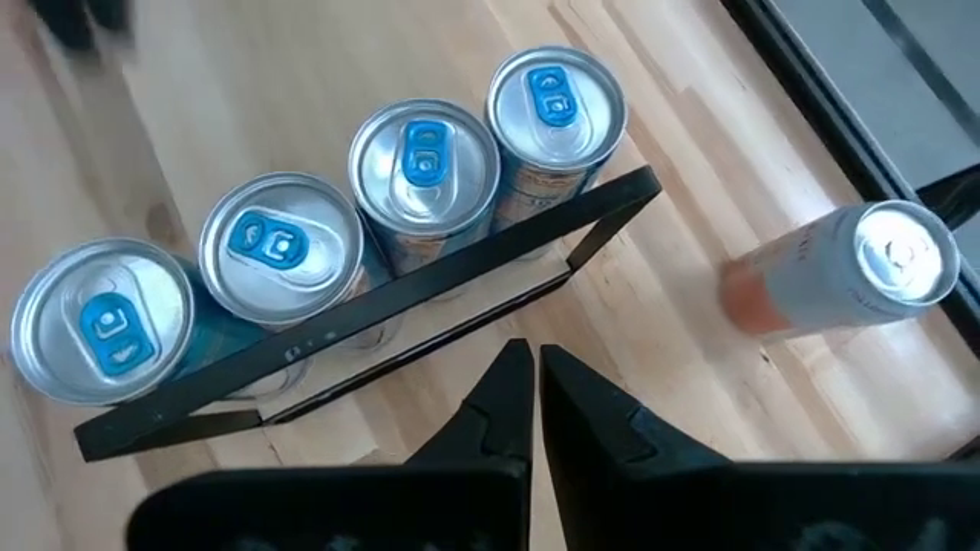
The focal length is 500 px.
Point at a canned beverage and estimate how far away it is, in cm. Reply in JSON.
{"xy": [862, 268], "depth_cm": 24.0}
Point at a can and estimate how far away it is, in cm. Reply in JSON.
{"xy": [120, 326], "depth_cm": 14.9}
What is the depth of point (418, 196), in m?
0.168
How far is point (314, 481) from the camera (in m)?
0.035
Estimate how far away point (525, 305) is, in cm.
34.2
